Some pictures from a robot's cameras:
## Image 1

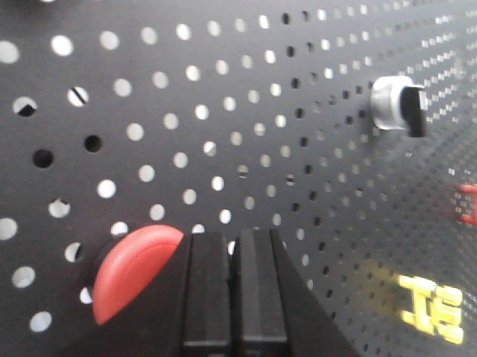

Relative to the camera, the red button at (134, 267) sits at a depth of 14 cm.
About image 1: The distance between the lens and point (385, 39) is 26 cm.
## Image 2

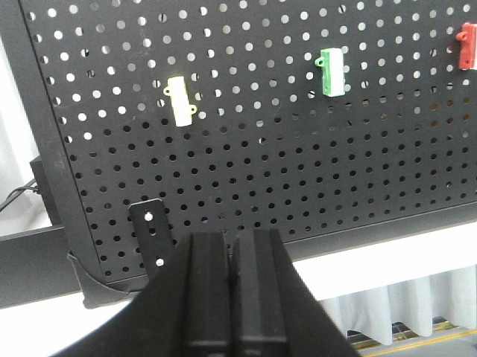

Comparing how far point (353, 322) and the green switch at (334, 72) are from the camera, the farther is point (353, 322).
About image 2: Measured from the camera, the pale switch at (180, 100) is 30 cm away.
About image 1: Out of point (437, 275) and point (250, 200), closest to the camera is point (250, 200).
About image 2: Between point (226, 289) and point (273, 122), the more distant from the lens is point (273, 122).
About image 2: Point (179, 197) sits 34 cm from the camera.
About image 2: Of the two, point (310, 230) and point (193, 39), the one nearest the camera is point (193, 39).
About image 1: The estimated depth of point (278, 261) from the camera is 9 cm.
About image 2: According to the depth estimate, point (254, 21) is 31 cm from the camera.
